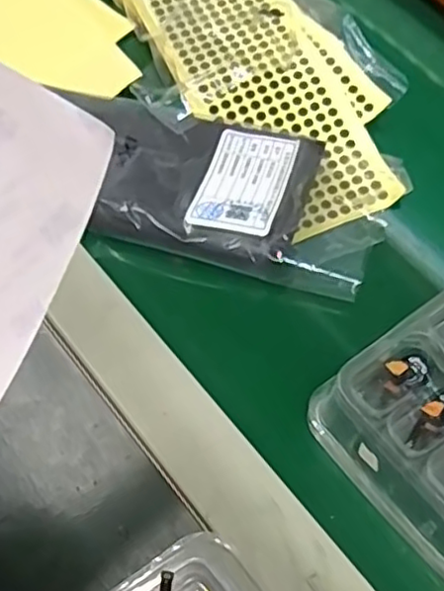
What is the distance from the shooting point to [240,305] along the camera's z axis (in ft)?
1.249

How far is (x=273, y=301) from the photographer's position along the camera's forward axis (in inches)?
14.55

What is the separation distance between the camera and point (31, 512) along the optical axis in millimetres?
287

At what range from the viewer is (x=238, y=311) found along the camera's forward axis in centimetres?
38.3

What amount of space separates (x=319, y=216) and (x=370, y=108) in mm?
85

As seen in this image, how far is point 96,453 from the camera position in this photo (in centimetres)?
30.1

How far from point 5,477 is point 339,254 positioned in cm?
21.2

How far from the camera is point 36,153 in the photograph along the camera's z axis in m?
0.183

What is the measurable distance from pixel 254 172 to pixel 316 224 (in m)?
0.046

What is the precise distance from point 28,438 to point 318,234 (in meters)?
0.195

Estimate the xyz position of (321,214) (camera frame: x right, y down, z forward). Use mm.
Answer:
(57, -42, 385)

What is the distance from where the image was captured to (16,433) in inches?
12.16

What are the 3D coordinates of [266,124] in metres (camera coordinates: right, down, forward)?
(0.027, -0.099, 0.421)

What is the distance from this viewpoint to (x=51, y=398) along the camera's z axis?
1.049ft

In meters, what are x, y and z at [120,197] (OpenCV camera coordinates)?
(-0.057, -0.050, 0.375)

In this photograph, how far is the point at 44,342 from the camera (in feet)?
1.091
